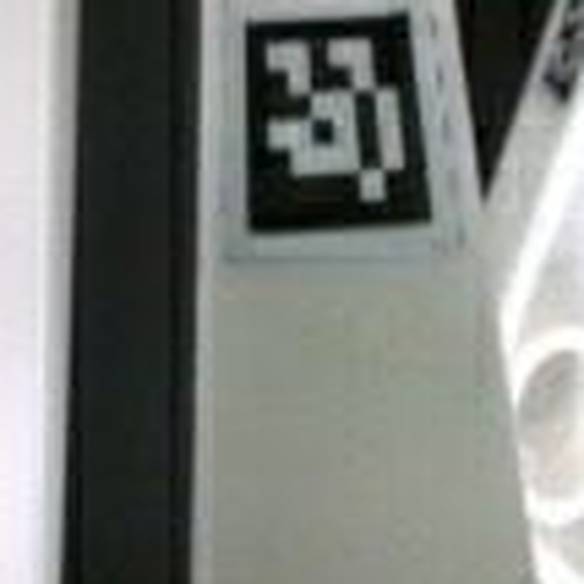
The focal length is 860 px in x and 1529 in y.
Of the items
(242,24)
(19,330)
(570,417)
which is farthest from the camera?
(570,417)

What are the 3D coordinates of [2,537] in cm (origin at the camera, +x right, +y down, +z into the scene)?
(-7.6, 3.6, 22.7)

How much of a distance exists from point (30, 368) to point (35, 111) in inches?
1.46

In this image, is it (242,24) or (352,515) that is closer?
(352,515)

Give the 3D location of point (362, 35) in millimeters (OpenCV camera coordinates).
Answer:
(8, -16, 99)

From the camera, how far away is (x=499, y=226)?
0.23 metres

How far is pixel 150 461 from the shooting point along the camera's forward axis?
26.0 cm

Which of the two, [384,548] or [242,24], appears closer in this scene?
[384,548]

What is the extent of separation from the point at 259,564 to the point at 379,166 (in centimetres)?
2.9

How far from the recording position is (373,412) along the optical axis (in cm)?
8.2

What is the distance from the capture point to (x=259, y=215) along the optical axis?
0.294ft

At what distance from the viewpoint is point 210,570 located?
7.6 cm

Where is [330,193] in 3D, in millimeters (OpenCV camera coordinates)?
(4, -6, 91)

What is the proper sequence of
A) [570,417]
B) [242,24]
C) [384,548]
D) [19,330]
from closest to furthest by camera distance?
[384,548]
[242,24]
[19,330]
[570,417]

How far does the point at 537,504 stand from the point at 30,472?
137 millimetres

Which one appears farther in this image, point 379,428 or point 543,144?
point 543,144

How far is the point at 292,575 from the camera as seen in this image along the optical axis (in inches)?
2.99

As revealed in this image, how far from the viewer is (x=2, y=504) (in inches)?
8.88

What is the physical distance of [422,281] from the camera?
0.09m

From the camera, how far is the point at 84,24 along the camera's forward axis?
235 millimetres

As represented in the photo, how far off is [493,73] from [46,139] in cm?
11.9

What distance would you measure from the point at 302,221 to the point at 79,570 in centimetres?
19.6

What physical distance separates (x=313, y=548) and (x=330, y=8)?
40 mm
